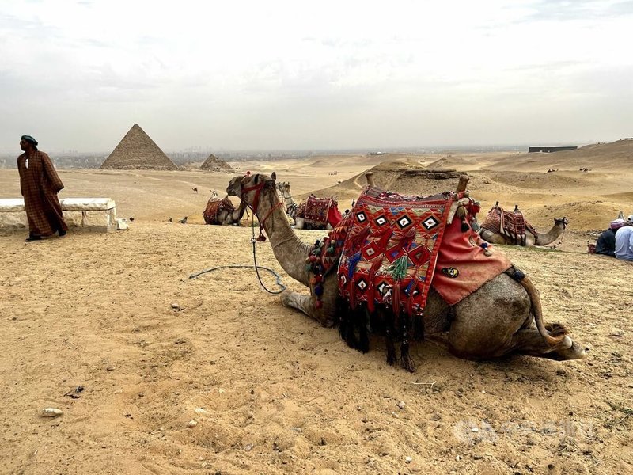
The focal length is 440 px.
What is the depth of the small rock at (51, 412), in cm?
284.4
